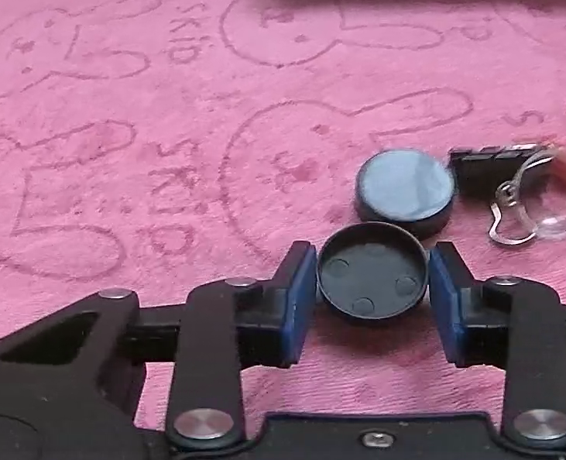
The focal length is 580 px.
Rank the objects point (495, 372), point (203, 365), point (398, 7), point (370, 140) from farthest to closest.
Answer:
point (398, 7) → point (370, 140) → point (495, 372) → point (203, 365)

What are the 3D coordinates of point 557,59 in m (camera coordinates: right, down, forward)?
(0.131, -0.079, 0.246)

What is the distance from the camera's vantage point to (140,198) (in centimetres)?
21.1

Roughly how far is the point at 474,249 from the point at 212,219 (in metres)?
0.090

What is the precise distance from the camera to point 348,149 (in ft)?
0.719

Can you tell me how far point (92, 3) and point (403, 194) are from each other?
225mm

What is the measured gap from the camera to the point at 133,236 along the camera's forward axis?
20.0cm

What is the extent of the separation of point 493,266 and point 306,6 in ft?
0.577

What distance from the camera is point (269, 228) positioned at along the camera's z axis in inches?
7.84

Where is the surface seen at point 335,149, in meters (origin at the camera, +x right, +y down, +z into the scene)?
(0.020, -0.031, 0.220)

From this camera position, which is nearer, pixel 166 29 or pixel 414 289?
pixel 414 289

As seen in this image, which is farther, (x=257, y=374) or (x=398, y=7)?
(x=398, y=7)

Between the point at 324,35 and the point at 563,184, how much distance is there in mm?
137

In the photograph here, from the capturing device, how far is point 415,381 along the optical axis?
161mm

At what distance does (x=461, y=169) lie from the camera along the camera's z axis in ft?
0.634

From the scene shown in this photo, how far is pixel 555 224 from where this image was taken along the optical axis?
0.188 metres

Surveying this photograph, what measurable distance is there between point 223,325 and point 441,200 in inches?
4.54

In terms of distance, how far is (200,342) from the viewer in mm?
87

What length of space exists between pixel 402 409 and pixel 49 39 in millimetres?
255

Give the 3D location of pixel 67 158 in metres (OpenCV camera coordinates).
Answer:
(-0.089, -0.026, 0.226)

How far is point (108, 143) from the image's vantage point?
23.0cm

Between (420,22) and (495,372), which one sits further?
(420,22)

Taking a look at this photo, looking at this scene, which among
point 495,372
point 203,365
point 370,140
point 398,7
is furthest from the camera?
point 398,7
